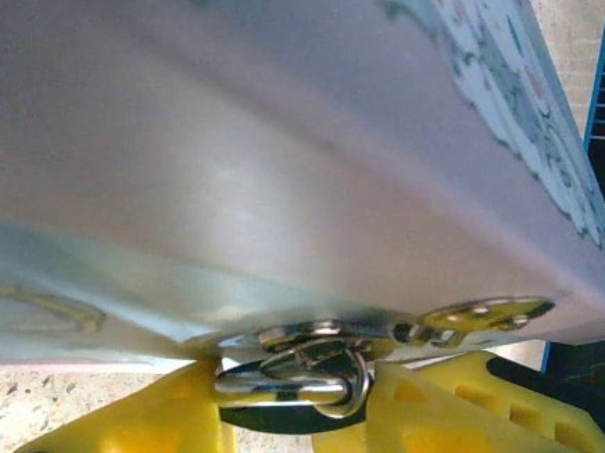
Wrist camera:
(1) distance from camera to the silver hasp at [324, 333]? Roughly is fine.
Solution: 8 cm
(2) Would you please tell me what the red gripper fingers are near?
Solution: The fingers are yellow, near silver metal hardware
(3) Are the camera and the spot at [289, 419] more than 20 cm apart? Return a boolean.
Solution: false
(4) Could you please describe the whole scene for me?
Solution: A large, shiny, pale surface with a decorated edge fills most of the close-up view. Silver metal hardware with a ring sits at its lower edge, between yellow gripper fingers. A speckled light surface is visible behind, with something blue-edged and dark at the right.
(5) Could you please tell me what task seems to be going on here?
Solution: Handling the metal fastener on a shiny item
